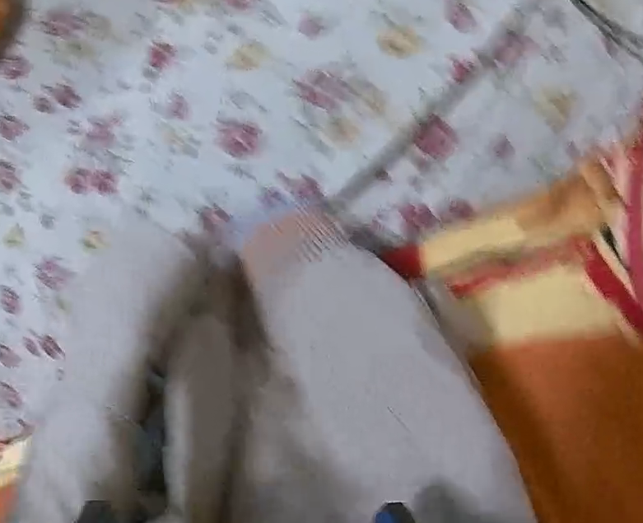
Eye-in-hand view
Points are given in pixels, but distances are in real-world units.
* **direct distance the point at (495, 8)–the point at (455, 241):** 15 centimetres
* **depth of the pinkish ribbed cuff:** 23 centimetres
